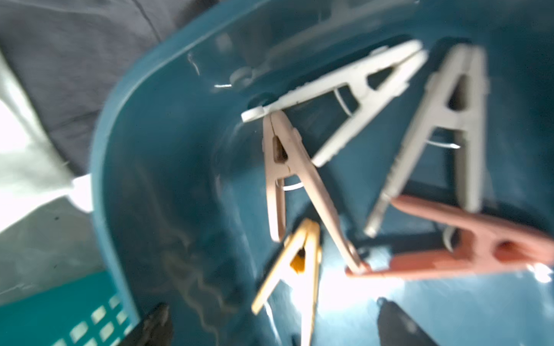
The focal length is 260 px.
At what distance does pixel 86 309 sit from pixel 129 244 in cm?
9.4

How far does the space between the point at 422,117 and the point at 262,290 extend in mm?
110

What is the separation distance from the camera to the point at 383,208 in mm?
120

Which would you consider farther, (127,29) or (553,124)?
(127,29)

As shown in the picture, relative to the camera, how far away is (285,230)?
0.447 ft

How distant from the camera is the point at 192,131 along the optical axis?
0.116 m

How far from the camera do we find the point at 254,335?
0.146m

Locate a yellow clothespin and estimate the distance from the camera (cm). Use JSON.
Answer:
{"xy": [294, 268], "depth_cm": 13.0}

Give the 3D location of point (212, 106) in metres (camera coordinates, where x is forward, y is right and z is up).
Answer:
(0.114, -0.029, 0.028)

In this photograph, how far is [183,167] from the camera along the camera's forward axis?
0.120m

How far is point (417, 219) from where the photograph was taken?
119 mm

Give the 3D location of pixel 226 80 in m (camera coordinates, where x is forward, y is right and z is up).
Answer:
(0.101, -0.020, 0.034)

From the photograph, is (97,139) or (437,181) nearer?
(97,139)

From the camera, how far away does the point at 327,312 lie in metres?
0.141

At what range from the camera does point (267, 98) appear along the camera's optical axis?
12.3 cm

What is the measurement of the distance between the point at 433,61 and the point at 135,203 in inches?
5.06

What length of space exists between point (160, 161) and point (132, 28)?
0.226 ft

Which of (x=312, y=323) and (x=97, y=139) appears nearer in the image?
(x=97, y=139)
